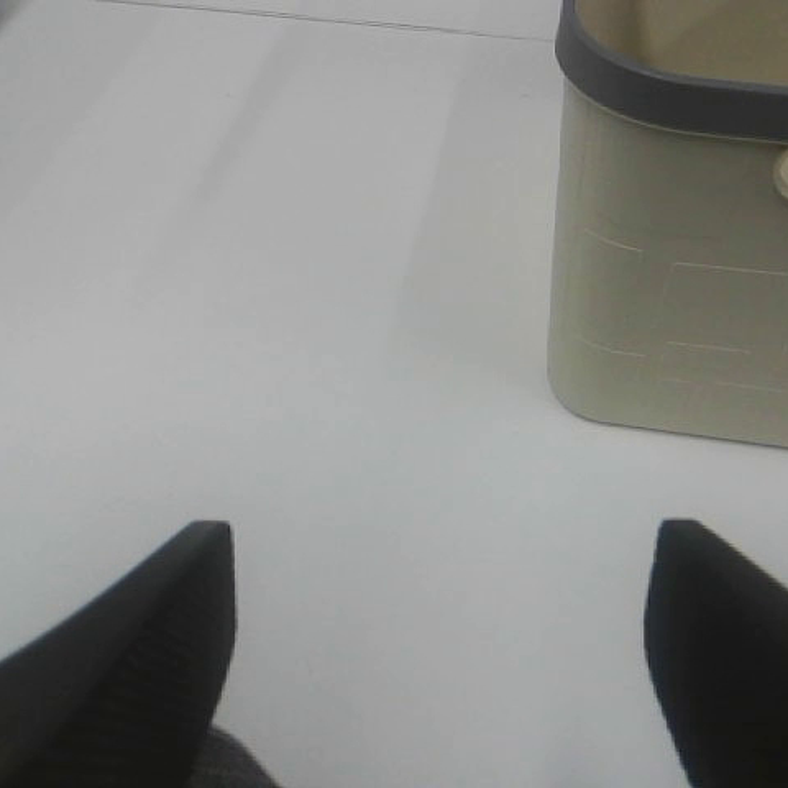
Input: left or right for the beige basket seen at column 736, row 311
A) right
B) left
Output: A
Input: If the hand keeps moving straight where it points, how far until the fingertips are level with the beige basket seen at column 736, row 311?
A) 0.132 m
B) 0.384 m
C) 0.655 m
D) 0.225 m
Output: D
